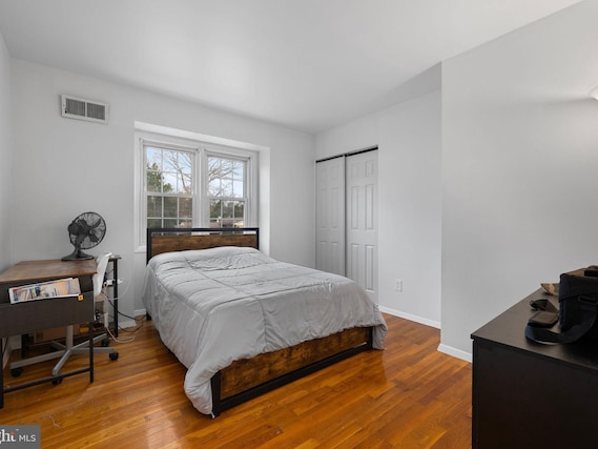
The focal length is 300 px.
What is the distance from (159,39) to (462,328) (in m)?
3.38

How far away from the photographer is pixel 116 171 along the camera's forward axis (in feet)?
10.7

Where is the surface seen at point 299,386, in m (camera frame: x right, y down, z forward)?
(0.00, 1.14, 2.14)

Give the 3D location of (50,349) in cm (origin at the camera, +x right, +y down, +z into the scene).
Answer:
(-220, 111, 275)

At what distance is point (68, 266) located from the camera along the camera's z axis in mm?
2513

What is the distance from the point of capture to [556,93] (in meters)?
2.03

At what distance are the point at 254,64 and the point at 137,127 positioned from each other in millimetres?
1718

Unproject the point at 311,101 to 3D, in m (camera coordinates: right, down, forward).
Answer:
(0.16, -1.46, 3.62)

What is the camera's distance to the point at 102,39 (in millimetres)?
2433

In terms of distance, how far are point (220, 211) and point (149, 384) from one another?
8.59ft

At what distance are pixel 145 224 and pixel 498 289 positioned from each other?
379 centimetres

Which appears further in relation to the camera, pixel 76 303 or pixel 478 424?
pixel 76 303

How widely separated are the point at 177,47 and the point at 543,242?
124 inches

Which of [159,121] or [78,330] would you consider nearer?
[78,330]

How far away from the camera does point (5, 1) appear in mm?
2041

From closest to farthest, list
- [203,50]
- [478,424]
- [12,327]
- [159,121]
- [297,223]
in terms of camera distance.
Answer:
[478,424], [12,327], [203,50], [159,121], [297,223]

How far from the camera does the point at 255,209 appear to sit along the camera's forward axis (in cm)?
476

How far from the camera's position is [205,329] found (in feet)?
6.21

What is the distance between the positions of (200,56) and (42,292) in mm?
2142

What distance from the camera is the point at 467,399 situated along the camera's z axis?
1965mm

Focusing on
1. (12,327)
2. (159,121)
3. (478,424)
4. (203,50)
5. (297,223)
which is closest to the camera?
(478,424)

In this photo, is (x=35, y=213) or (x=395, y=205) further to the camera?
(x=395, y=205)

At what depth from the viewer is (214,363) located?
1.78 meters
